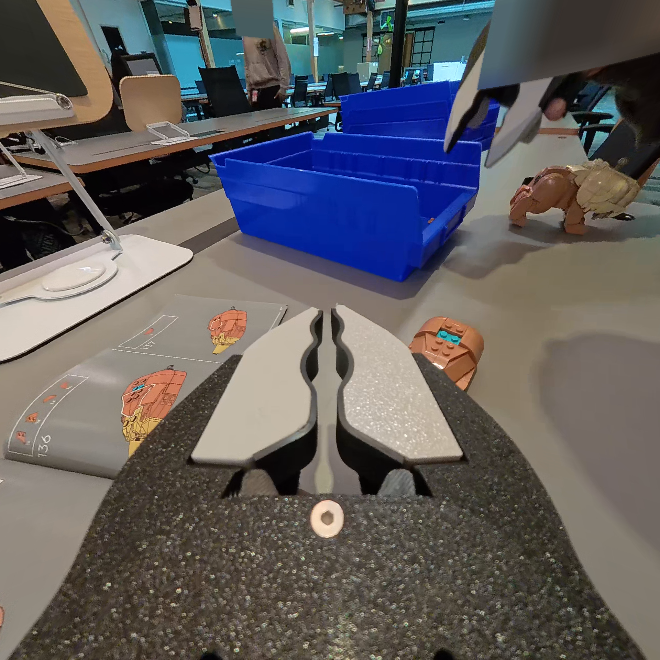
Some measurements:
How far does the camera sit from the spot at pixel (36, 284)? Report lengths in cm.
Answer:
Roughly 31.6cm.
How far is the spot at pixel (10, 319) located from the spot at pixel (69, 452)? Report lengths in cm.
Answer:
Looks like 21.9cm.
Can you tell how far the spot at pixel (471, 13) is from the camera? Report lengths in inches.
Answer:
The depth is 184.3in.
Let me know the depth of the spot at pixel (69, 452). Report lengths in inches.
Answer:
Estimated at 6.4in.
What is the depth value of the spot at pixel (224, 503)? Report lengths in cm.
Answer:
Roughly 5.2cm.
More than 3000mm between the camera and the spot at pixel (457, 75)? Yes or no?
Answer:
yes
